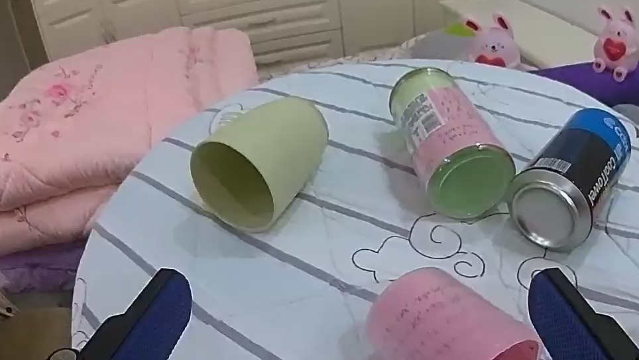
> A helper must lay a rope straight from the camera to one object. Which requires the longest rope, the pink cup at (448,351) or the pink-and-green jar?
the pink-and-green jar
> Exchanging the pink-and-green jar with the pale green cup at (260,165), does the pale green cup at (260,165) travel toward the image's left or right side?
right
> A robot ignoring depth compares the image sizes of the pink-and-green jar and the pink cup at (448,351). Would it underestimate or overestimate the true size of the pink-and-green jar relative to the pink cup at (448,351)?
underestimate
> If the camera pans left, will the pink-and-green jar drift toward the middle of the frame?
no
